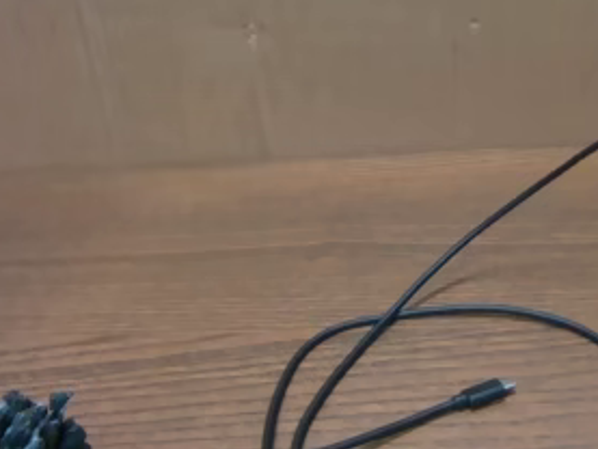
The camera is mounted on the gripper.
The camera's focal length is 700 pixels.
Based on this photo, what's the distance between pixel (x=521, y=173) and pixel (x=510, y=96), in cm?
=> 7.8
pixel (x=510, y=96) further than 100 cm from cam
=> nope
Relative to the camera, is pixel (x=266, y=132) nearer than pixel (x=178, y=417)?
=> nope
